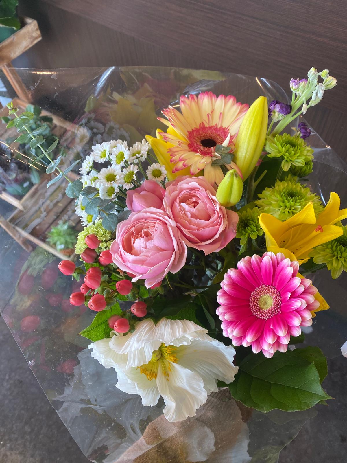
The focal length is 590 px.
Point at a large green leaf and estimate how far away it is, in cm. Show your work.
Location: (281, 380)
Opposite edges: (229, 387), (323, 375)
Span in the image = √((323 − 229)² + (387 − 375)²) = 95 px
True span ≈ 9.3 cm
Distance = focal length × true span ÷ span in the image = 590 × 9.3 ÷ 95 = 57.8 cm
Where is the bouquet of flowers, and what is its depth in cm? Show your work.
Location: (205, 251)
Opposite edges: (194, 95), (216, 390)
Span in the image = √((216 − 194)² + (390 − 95)²) = 296 px
True span ≈ 27.4 cm
Distance = focal length × true span ÷ span in the image = 590 × 27.4 ÷ 296 = 54.6 cm
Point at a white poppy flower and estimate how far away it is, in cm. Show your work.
Location: (168, 364)
Opposite edges: (89, 347), (233, 376)
Span in the image = √((233 − 89)² + (376 − 347)²) = 147 px
True span ≈ 14.1 cm
Distance = focal length × true span ÷ span in the image = 590 × 14.1 ÷ 147 = 56.6 cm
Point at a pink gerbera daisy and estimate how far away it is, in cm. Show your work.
Location: (265, 303)
Opposite edges: (238, 345), (294, 260)
Span in the image = √((294 − 238)² + (345 − 260)²) = 102 px
True span ≈ 8.5 cm
Distance = focal length × true span ÷ span in the image = 590 × 8.5 ÷ 102 = 49.2 cm
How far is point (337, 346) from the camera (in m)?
0.698
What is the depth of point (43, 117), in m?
0.728
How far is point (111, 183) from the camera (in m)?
0.561
